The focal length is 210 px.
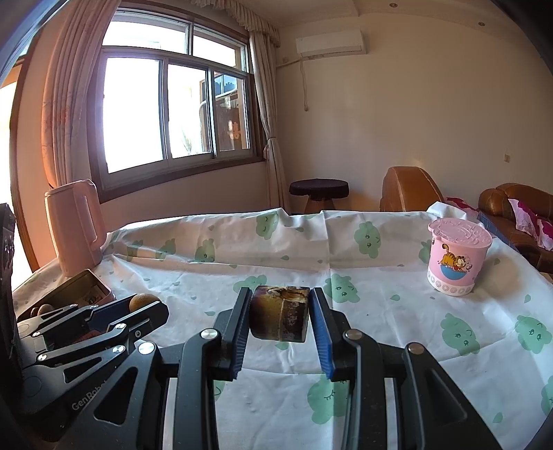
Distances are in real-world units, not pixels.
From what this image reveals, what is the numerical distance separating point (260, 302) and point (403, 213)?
355mm

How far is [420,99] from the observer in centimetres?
158.1

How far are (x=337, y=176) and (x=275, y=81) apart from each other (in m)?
1.426

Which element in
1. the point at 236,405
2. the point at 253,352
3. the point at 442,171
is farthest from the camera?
the point at 442,171

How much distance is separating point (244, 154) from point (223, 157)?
317 mm

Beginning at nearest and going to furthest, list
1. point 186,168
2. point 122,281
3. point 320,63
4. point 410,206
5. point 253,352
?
1. point 253,352
2. point 122,281
3. point 410,206
4. point 186,168
5. point 320,63

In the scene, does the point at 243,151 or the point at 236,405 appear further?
the point at 243,151

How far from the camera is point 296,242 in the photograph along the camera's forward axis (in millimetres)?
337

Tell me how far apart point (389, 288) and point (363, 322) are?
3.07 inches

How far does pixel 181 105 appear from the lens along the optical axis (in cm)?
141.4

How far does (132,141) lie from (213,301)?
1399 mm

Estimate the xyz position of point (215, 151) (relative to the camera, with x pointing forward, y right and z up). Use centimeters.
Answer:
(177.3, -54.0, 66.0)

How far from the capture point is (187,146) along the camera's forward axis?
155.2cm

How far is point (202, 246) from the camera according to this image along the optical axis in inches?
14.94

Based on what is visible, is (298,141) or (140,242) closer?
(140,242)

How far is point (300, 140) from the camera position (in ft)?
7.765

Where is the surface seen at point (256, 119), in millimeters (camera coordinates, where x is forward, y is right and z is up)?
(2159, -220, 1174)

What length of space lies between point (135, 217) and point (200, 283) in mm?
1141

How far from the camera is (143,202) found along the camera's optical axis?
1.173 m

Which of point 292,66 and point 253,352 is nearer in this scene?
point 253,352

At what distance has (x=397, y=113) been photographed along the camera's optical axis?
5.797ft

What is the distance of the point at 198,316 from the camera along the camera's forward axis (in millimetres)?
231

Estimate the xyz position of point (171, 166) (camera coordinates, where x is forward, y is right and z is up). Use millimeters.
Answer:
(1387, -765, 437)
